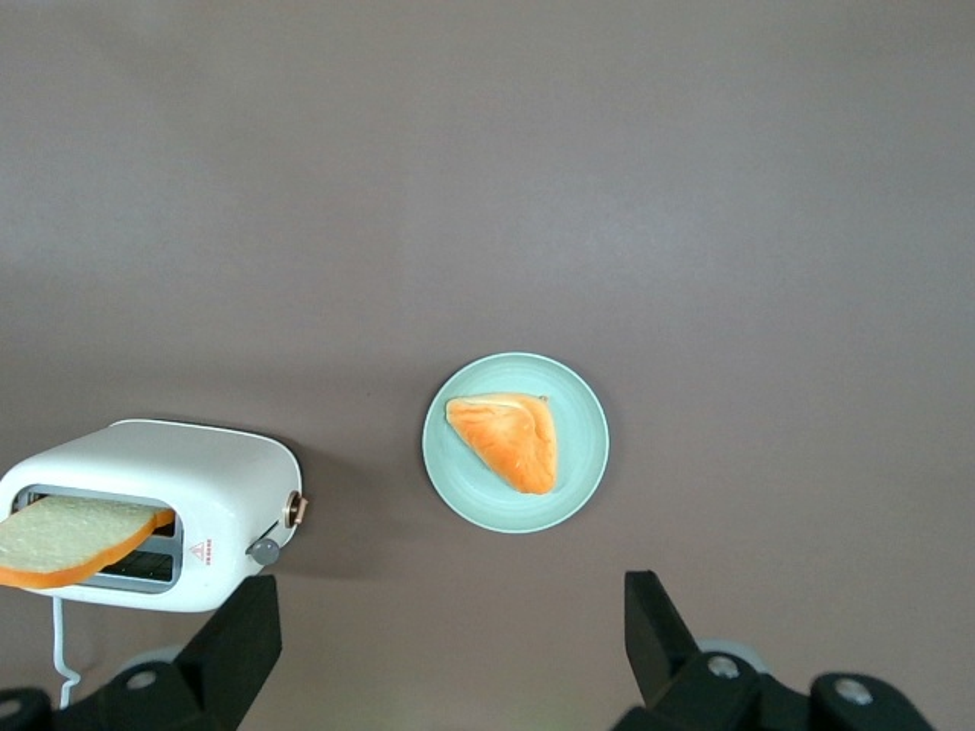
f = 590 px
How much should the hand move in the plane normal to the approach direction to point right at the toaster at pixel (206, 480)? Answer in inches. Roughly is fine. Left 10 inches / down 4 inches
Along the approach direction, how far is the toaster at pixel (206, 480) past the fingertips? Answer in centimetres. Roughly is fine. Approx. 35 centimetres
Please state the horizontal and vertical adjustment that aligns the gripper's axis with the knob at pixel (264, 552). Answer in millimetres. Left 200 millimetres / down 161 millimetres
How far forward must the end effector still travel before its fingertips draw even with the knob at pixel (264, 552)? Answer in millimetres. Approx. 355 millimetres
